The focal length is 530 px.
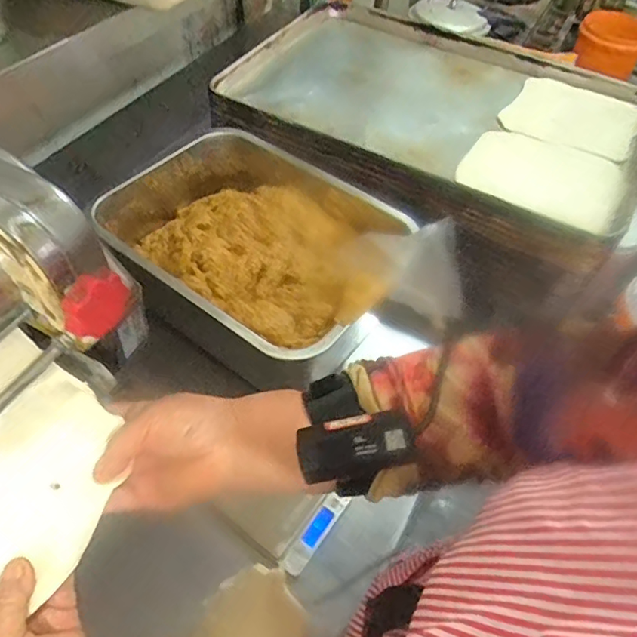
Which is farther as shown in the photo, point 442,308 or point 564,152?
point 564,152

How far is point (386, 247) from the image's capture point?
55.7 centimetres

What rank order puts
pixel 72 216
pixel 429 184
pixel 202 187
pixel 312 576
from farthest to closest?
pixel 202 187
pixel 429 184
pixel 312 576
pixel 72 216

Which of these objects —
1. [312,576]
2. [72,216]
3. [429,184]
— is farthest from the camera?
[429,184]

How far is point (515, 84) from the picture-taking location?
2.971ft

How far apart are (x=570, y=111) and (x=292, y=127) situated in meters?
0.520

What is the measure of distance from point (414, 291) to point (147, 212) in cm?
38.2

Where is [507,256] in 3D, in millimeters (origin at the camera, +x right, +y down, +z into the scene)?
(251, -83, 701)

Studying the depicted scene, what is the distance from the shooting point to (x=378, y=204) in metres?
0.650

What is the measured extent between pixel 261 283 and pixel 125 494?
1.051ft

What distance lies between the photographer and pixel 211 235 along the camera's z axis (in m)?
0.636

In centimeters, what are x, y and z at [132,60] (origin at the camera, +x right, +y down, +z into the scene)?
(-37.3, -51.9, 105.8)

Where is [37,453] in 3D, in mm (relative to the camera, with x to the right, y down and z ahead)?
(-189, 90, 353)

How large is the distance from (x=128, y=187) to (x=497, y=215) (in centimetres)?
46.4

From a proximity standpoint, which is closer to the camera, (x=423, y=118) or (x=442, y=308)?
(x=442, y=308)

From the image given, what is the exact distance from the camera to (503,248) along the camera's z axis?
0.695 metres

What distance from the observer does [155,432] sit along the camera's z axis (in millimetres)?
350

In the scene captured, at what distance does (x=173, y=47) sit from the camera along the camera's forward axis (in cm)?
111.6

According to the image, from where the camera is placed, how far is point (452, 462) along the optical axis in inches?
13.73

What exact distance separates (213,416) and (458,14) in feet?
6.085

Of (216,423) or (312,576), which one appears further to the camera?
(312,576)

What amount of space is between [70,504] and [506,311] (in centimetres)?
62.1

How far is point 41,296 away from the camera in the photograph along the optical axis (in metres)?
0.333
